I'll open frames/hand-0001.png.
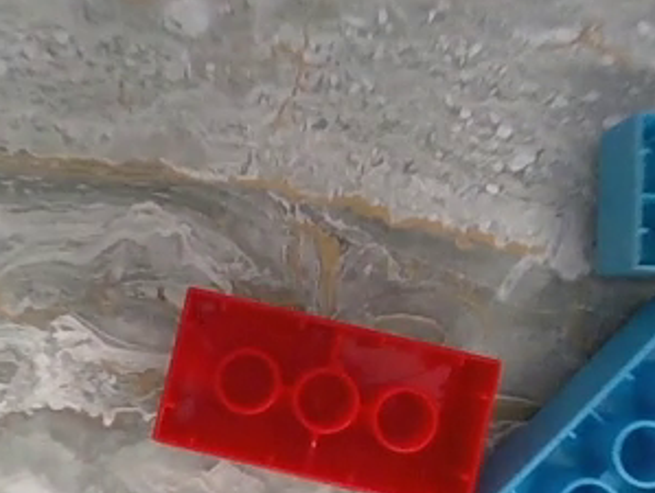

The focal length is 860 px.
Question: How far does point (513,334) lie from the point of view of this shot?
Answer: Estimated at 198 millimeters.

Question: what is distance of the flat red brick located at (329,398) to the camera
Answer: The camera is 174 millimeters from the flat red brick located at (329,398).

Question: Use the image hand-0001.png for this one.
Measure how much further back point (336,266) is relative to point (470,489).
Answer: Around 26 millimeters deeper.

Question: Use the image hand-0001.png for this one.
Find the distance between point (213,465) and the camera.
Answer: About 189 millimeters from the camera.

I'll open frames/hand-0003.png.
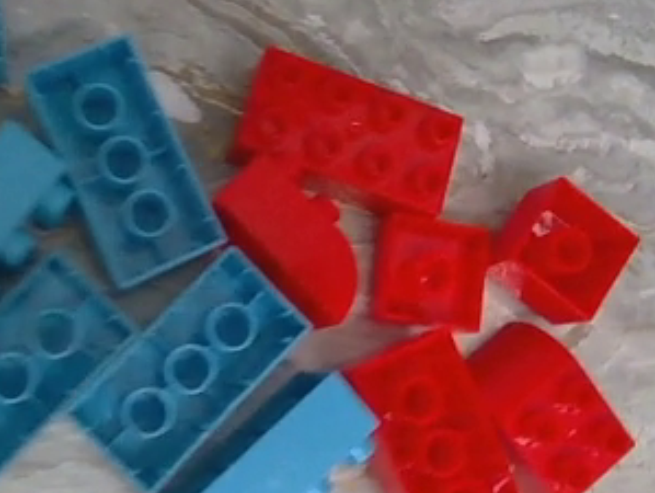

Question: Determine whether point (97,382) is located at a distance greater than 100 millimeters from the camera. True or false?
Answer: true

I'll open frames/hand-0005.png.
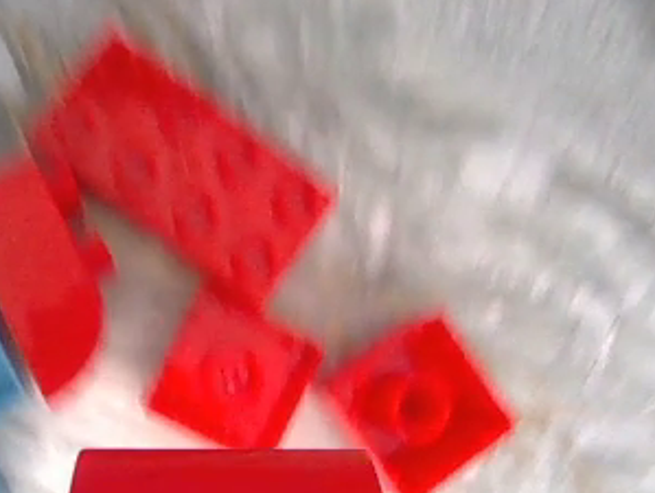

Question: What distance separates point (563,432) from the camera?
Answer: 223 millimeters.

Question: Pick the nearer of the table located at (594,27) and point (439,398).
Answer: Point (439,398).

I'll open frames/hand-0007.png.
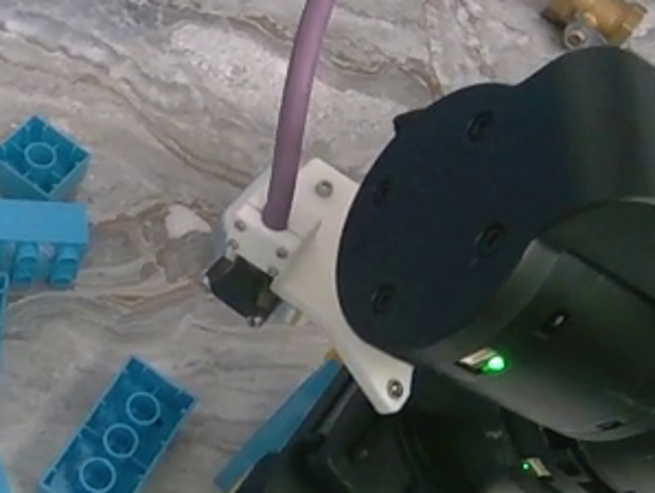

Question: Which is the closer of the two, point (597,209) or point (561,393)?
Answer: Point (597,209) is closer to the camera.

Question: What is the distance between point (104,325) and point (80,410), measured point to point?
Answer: My estimate is 40 millimeters.

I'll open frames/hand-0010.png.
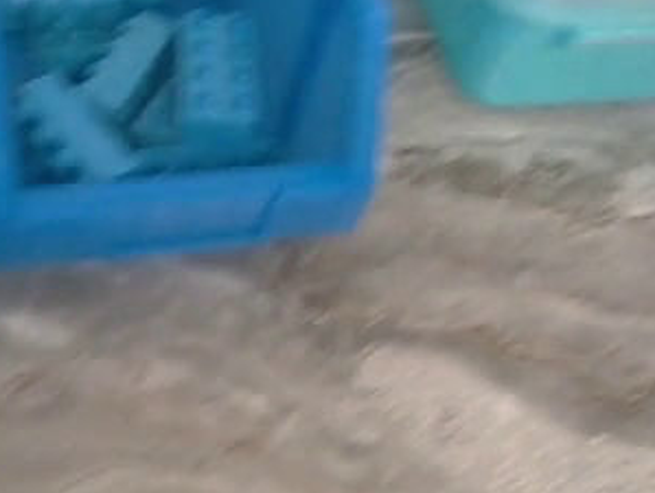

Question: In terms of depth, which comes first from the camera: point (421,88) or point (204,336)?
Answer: Should be point (204,336).

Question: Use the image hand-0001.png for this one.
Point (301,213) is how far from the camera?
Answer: Estimated at 196 millimeters.

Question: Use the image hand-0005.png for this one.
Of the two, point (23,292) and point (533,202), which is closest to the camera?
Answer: Pretty sure it's point (23,292).

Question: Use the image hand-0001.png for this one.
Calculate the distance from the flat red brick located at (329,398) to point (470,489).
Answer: Straight line: 32 millimeters.

